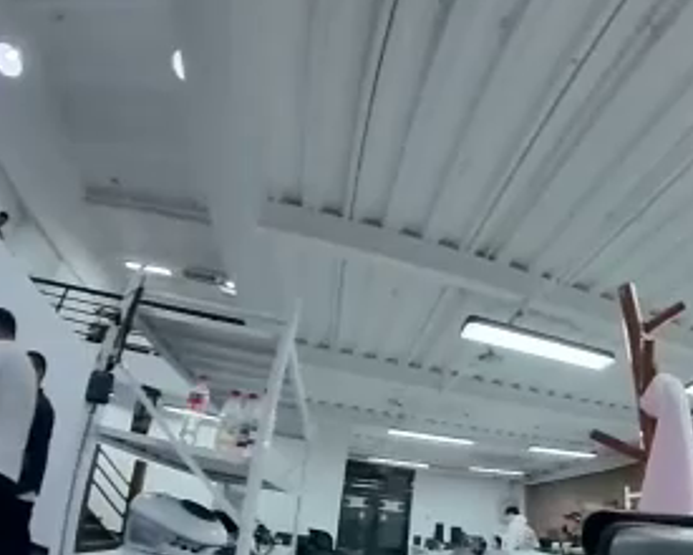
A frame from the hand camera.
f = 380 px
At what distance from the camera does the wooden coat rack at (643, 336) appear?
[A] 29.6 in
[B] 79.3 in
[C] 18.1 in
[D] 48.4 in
[C]
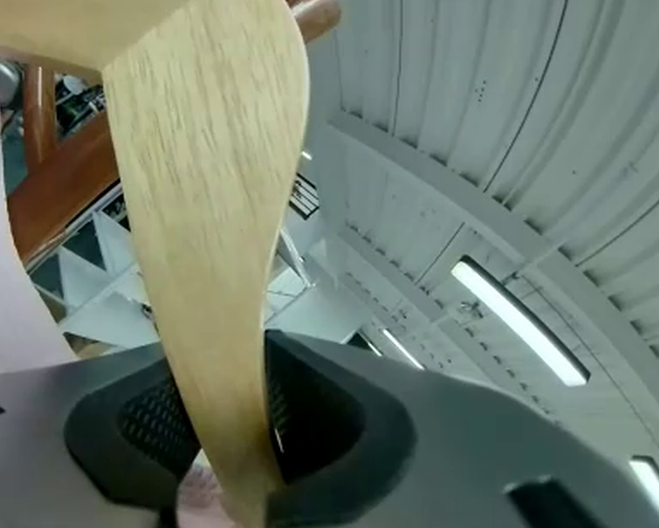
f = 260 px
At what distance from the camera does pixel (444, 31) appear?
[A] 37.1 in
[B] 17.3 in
[A]
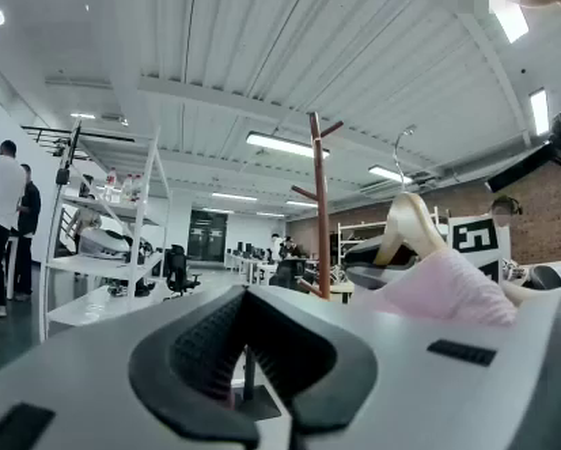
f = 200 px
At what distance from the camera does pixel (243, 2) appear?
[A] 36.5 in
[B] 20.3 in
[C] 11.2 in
[A]
